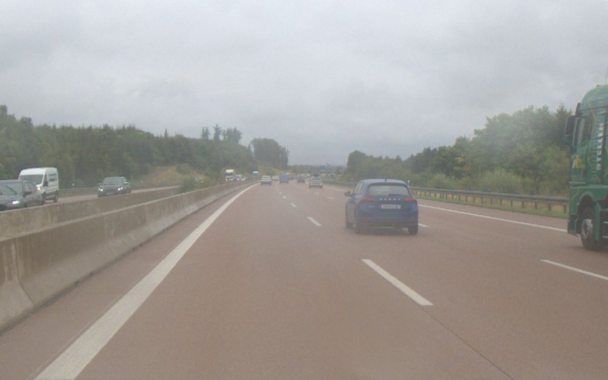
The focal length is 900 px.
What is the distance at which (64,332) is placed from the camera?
8.90 m

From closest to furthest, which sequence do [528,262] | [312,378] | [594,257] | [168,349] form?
[312,378] < [168,349] < [528,262] < [594,257]

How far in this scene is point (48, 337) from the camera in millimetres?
8415

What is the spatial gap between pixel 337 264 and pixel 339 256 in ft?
4.87

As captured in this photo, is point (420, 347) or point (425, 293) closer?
point (420, 347)

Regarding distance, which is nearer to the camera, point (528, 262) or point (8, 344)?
point (8, 344)

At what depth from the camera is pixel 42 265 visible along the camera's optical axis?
35.7ft

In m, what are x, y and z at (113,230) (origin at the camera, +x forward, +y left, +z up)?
(16.49, 3.51, -0.72)

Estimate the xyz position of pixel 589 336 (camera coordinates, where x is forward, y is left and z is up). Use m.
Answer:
(9.08, -2.84, -1.39)

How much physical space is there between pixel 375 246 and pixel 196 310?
1054 cm

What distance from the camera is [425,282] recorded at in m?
13.6

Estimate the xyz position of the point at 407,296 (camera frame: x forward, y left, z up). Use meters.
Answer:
(11.78, -1.34, -1.31)

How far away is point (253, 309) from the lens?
1056cm

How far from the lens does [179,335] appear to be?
8.79 meters

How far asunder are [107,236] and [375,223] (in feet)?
28.7

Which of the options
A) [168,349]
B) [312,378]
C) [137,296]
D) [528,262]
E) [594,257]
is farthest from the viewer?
[594,257]

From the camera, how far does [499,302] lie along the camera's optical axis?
11460 millimetres

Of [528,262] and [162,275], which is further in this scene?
[528,262]

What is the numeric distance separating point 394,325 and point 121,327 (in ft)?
9.38

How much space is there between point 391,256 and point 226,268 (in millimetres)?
3958

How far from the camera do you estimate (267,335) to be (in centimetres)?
887

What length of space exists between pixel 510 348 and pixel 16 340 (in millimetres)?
4598

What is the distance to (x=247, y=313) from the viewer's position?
10.1 m
